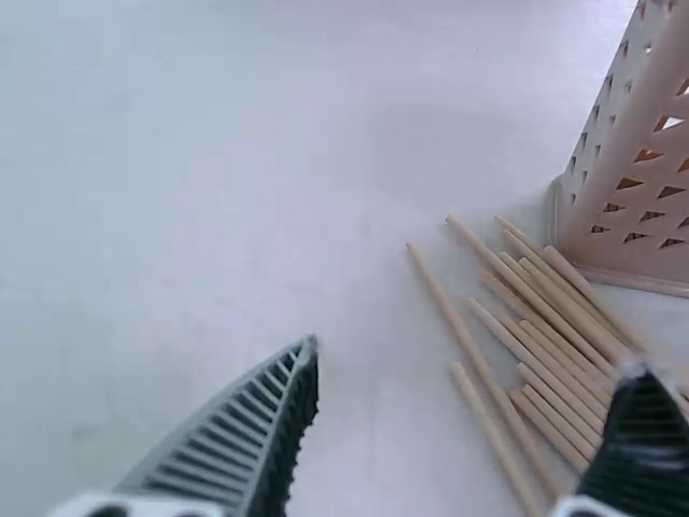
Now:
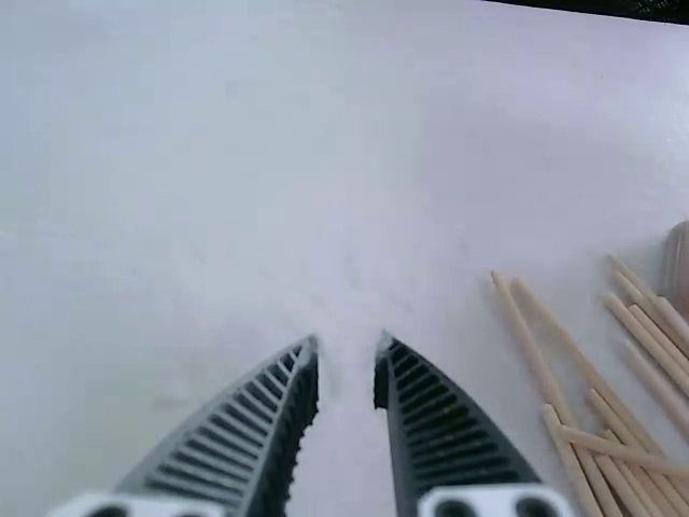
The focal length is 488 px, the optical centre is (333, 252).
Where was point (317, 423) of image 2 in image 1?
hidden
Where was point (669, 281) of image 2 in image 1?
[552, 231]
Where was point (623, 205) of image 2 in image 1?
[507, 167]
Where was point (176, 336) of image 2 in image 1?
[99, 362]
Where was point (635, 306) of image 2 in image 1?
[524, 259]
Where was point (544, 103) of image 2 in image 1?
[427, 82]
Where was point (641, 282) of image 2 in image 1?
[528, 236]
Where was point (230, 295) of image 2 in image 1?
[150, 312]
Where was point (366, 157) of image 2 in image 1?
[267, 157]
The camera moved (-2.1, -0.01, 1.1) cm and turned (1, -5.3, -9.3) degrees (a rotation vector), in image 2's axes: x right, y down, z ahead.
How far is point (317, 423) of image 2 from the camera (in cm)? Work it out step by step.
Match in image 1: hidden, so can't triangulate
Estimated depth ≈ 19.4 cm
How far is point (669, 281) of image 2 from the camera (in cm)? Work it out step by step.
Match in image 1: (552, 231)
Lens distortion: small
Without the rotation = (552, 231) rotated by (-1, 5.3, 9.3) degrees = (608, 280)
Disparity in x = 608 − 669 = -61 px
Pixels from centre = 608 − 333 = 275 px
Depth = (focal length × move right − pixels from centre × move ahead) / disparity = (488 × (-2.1) − 275 × 1.1) / (-61) = (-1024.8 − 302.5) / (-61) = -1327.3 / (-61) = 21.8 cm
